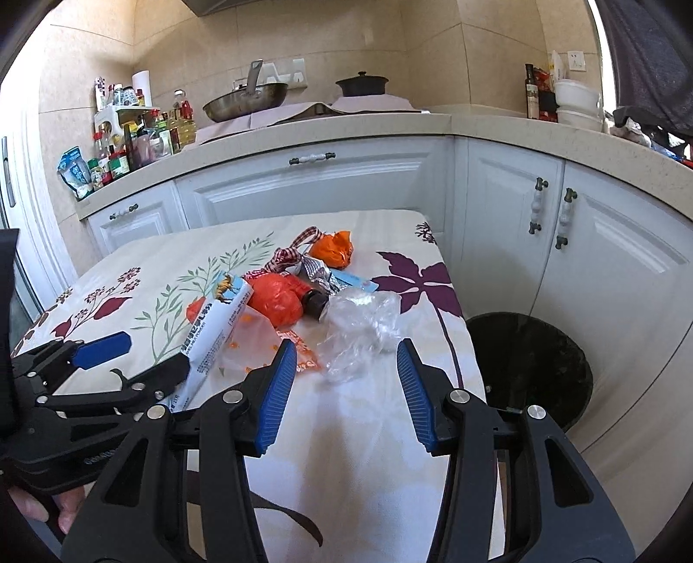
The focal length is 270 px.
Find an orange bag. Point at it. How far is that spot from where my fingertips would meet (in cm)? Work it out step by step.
Where the fingertips would meet: at (349, 352), depth ≈ 12.9 cm
Orange bag: at (333, 249), depth ≈ 27.2 cm
Ahead = object depth − fingertip depth = 27.2 − 12.9 = 14.3 cm
Right of the fingertips ≈ -1.6 cm
Down from the fingertips ≈ -6.7 cm
Straight-line distance = √(ahead² + right² + down²) = √(14.3² + (-1.6)² + (-6.7)²) = 15.9 cm
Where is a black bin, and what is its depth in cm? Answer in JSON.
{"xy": [528, 360], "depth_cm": 43.0}
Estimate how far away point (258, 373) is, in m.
0.091
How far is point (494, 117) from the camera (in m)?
0.446
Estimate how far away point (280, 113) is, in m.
0.634
